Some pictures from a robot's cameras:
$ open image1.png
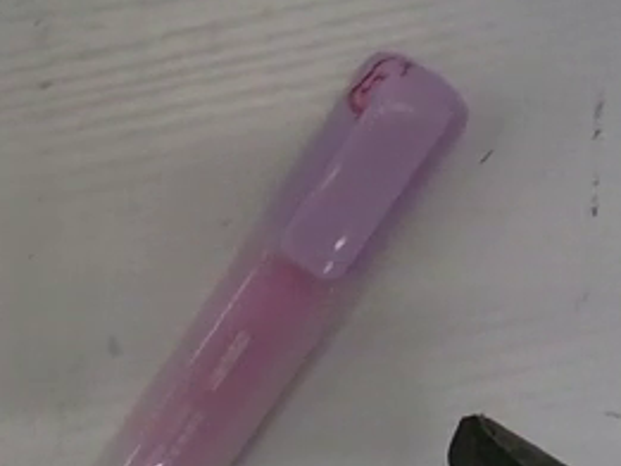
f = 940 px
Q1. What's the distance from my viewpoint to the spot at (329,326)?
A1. I'd estimate 19.7 centimetres.

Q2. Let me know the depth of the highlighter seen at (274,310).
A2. Estimated at 19.1 centimetres.

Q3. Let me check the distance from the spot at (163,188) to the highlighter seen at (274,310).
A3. It comes to 3.5 centimetres.

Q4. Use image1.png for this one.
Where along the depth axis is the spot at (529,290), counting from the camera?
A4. Depth: 20.2 centimetres.

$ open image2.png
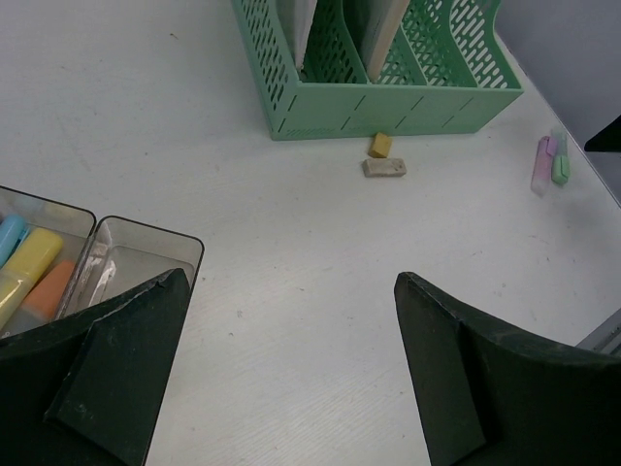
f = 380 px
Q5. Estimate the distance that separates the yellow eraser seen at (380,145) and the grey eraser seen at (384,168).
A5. Somewhere around 3.2 centimetres.

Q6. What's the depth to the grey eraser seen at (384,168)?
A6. Maybe 45.9 centimetres.

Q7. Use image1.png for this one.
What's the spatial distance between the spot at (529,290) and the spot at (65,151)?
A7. About 10.2 centimetres, straight-line.

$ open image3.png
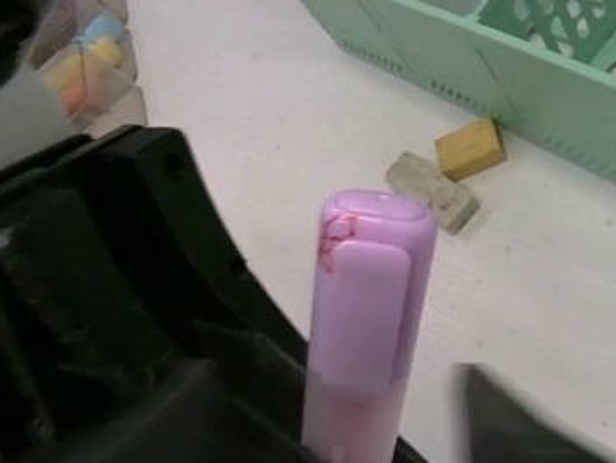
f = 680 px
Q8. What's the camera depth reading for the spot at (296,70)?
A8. The spot at (296,70) sits about 46.8 centimetres away.

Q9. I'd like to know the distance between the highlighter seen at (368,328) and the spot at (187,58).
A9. ~45.3 centimetres

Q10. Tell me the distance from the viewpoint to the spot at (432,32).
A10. That's 30.7 centimetres.

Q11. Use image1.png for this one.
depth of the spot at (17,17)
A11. Close to 19.1 centimetres.

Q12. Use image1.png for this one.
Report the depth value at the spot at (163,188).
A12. About 19.6 centimetres from the camera.

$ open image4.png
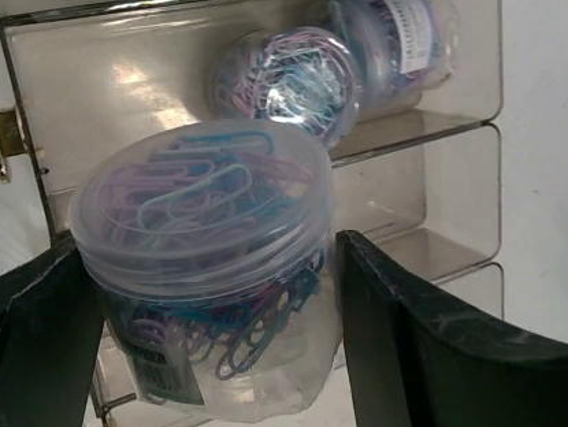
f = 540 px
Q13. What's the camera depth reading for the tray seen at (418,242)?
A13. Maybe 35.9 centimetres.

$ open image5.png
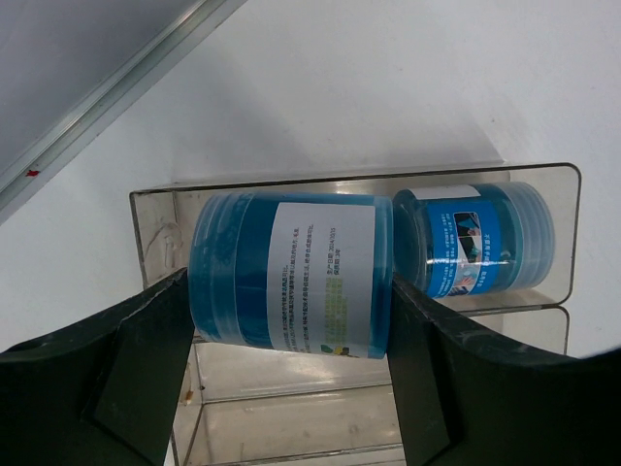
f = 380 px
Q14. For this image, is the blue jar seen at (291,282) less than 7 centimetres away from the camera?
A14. No

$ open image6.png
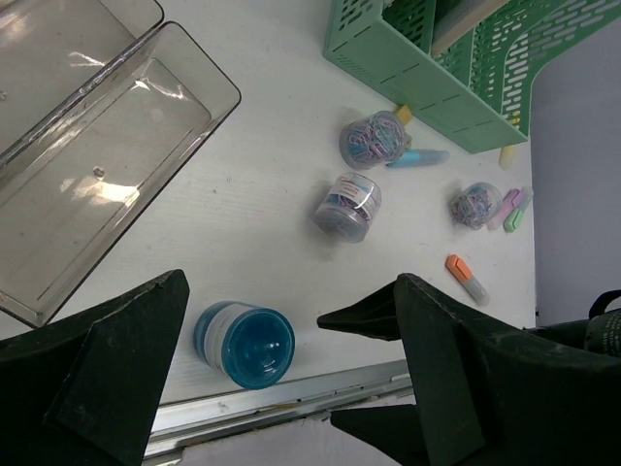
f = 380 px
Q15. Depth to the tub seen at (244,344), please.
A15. The camera is 29.9 centimetres from the tub seen at (244,344).

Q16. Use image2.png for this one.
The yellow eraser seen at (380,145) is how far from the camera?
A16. Somewhere near 46.8 centimetres.

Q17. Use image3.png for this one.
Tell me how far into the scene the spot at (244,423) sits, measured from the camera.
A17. The depth is 15.8 centimetres.

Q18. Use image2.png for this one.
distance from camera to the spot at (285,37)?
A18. Somewhere near 37.0 centimetres.

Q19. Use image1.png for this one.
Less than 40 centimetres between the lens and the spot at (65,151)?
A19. Yes

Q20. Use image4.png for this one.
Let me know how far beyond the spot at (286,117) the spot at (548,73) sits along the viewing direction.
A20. by 13.6 centimetres

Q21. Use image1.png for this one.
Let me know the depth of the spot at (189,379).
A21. Somewhere near 19.7 centimetres.

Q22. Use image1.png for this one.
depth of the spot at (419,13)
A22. The spot at (419,13) sits about 19.5 centimetres away.

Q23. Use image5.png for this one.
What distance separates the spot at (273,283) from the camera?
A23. Estimated at 11.8 centimetres.

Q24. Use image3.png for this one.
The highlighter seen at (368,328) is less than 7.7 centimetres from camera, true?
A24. No

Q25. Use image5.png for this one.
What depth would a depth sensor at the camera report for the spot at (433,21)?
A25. 23.1 centimetres.

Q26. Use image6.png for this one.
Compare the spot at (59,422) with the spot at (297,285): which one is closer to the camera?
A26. The nearer one is the spot at (59,422).

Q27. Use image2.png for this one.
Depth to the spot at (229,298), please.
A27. Maybe 34.8 centimetres.

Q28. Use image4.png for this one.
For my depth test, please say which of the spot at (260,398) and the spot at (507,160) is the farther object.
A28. I think the spot at (507,160).

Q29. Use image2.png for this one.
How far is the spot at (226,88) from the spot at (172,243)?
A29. Somewhere around 21.7 centimetres.

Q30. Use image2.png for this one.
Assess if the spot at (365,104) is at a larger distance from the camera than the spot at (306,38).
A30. Yes

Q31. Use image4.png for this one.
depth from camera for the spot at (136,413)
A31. 30.4 centimetres from the camera.

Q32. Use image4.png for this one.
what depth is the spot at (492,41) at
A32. It's 34.4 centimetres away.

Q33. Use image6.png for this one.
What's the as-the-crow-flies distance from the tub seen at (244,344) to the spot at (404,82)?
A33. Around 36.6 centimetres, point to point.

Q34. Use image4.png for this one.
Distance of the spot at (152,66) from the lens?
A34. It's roughly 25.5 centimetres from the lens.

